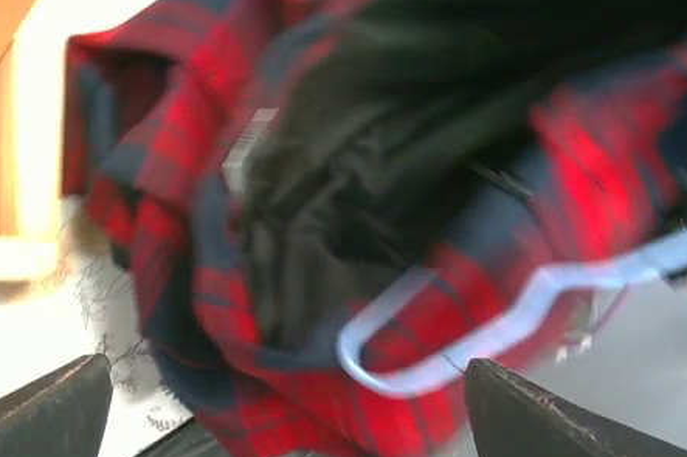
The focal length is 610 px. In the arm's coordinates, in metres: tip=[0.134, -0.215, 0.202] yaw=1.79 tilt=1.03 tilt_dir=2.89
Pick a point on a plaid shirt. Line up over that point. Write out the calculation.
Plaid shirt: at (168, 87)
Spot straight below the gripper: (61, 331)
Offset right in the picture ≈ 0.024 m
Offset up in the picture ≈ 0.106 m
Picture right, in the arm's axes = (cos(yaw), sin(yaw)) = (cos(1.79), sin(1.79)) = (-0.217, 0.976)
Picture up, in the arm's axes = (-sin(yaw), cos(yaw)) = (-0.976, -0.217)
Move = offset right × picture right + offset up × picture up = 0.024 × (-0.217, 0.976) + 0.106 × (-0.976, -0.217) = (-0.109, 0.000) m
Goal = tip + move = (0.134, -0.215) + (-0.109, 0.000) = (0.025, -0.215) m
Distance to move = √((-0.109)² + 0.000²) = 0.109 m
Lined up before the move (within 0.02 m)? 0.109 ≥ 0.02, so no
